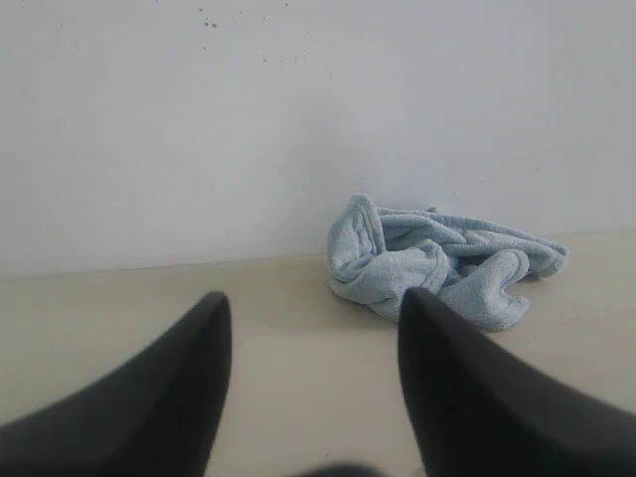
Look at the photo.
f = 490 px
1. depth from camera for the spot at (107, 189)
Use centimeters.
About 63.7 cm.
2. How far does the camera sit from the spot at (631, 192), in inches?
About 33.9 in.
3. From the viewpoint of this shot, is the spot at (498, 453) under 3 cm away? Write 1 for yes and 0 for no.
0
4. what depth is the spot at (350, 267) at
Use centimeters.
About 58.5 cm.
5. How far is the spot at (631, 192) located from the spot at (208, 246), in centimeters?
About 72.7 cm.
